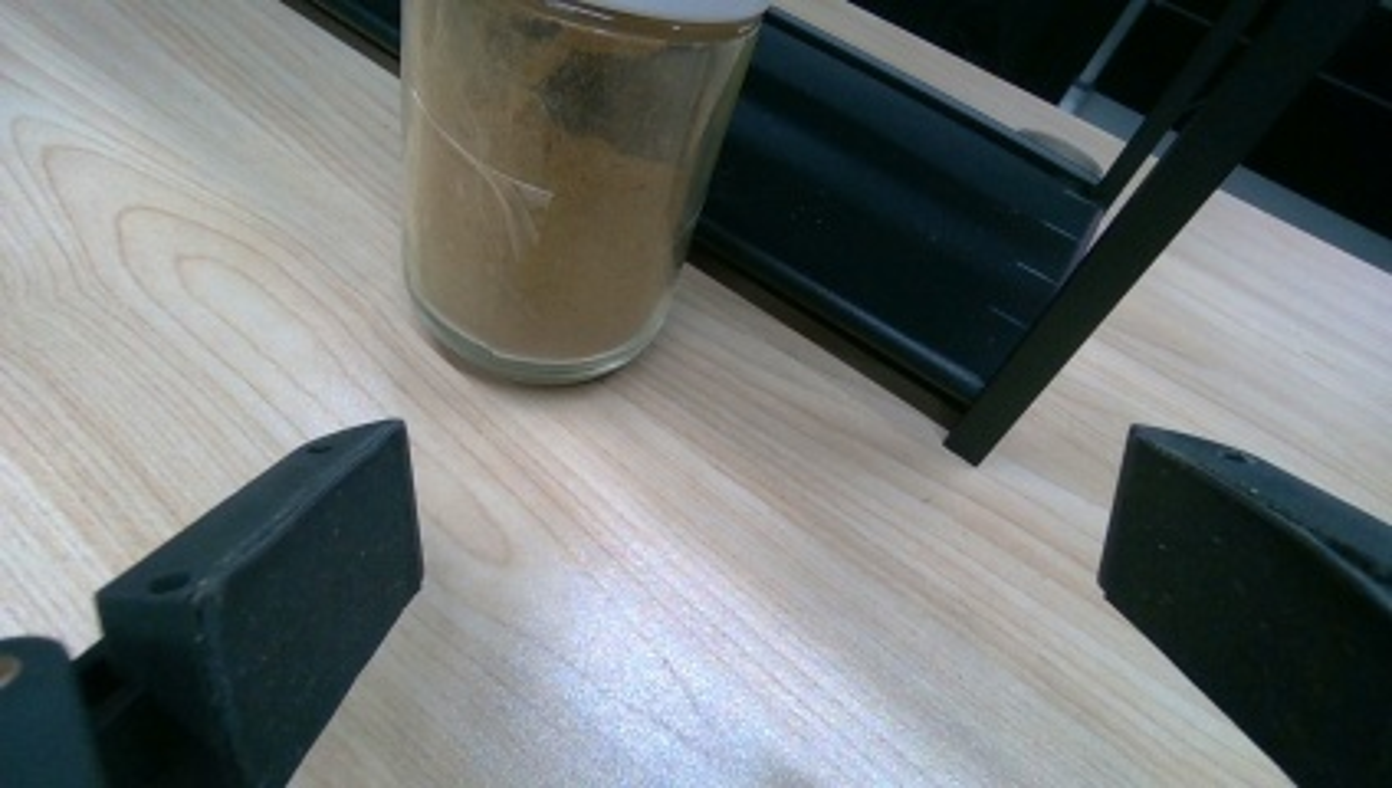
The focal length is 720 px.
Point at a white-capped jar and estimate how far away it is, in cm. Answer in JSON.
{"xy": [566, 96], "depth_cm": 13.9}
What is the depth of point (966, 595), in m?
0.186
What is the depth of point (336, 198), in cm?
22.5
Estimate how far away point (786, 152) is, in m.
0.280
